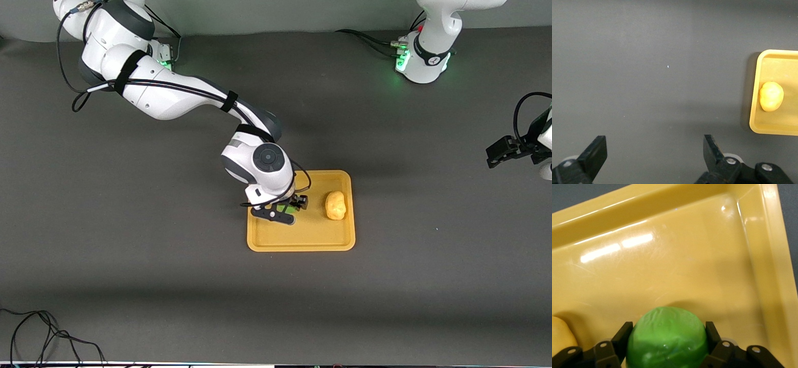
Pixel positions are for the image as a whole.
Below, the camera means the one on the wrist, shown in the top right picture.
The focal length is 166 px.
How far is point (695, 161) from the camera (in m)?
0.572
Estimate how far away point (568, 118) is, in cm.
56.1
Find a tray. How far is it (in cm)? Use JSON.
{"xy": [776, 127], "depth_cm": 53.8}
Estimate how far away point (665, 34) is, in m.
0.516
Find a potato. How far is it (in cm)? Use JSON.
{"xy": [771, 96], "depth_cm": 47.5}
